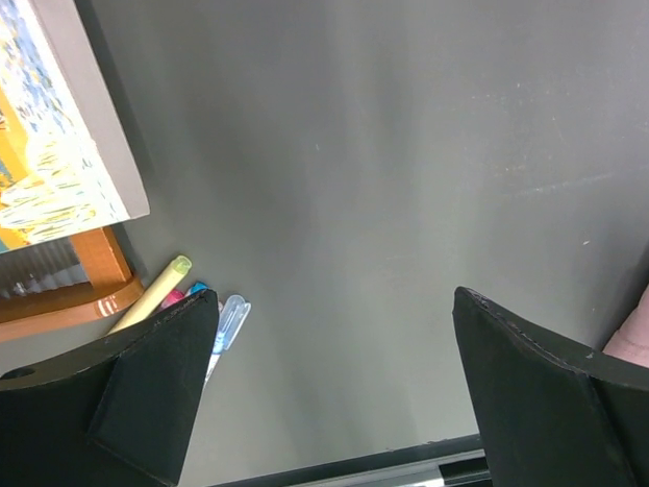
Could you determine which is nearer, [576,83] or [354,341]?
[576,83]

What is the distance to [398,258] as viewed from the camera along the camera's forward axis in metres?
0.26

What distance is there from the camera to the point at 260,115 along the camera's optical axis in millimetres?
224

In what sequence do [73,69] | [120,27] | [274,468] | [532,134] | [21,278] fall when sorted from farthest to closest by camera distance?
[274,468] > [21,278] > [532,134] > [120,27] > [73,69]

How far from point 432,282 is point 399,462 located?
0.16 meters

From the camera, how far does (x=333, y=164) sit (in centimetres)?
23.4

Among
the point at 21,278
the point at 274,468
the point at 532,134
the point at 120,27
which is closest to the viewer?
the point at 120,27

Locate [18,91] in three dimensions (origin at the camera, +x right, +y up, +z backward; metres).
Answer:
(-0.128, 0.064, -0.171)

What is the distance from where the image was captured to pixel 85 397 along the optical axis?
0.07 meters

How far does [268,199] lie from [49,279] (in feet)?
0.48

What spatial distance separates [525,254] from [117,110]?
257 mm

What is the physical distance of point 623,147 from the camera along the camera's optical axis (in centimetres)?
23.4

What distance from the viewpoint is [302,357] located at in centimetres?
28.2

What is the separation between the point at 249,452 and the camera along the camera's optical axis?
0.31m

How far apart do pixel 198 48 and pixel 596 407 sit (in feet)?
0.73

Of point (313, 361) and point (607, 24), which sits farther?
point (313, 361)

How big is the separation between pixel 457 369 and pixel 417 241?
106mm

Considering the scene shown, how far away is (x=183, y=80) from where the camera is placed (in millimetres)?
217

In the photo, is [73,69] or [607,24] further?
[607,24]

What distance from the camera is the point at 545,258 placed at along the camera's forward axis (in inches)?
10.21

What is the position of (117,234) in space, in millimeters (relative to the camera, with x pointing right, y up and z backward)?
(-125, 6, -246)

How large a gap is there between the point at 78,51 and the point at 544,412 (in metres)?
0.22

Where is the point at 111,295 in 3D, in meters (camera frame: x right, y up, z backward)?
(-0.117, -0.029, -0.224)
